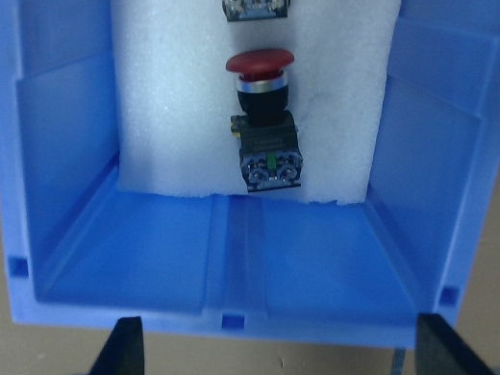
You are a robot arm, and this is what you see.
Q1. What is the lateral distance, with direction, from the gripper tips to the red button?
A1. 0.5 cm left.

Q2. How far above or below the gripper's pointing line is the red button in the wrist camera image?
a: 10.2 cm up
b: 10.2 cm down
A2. a

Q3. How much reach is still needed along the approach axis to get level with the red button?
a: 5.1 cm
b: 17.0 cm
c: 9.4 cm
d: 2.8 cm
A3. c

